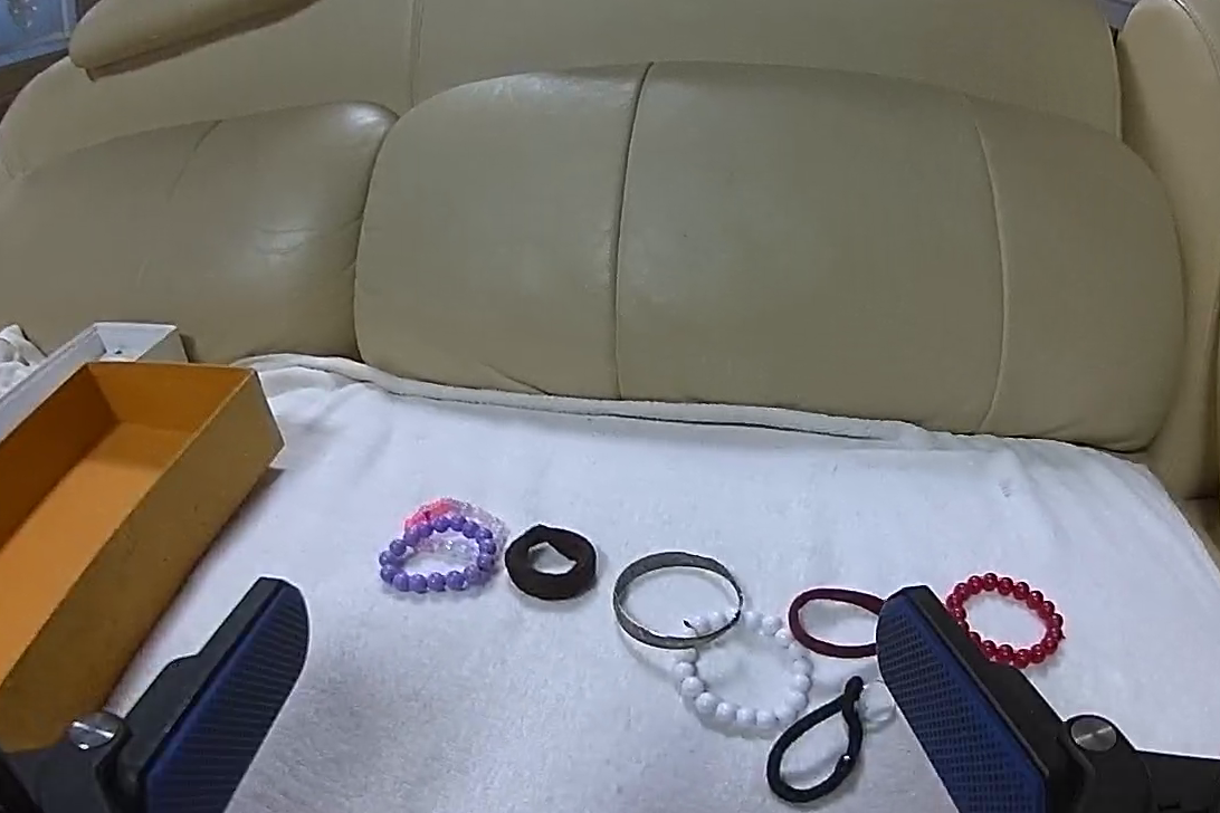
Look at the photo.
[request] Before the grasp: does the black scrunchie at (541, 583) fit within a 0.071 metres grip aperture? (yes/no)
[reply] yes
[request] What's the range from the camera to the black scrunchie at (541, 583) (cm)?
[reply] 32.3 centimetres
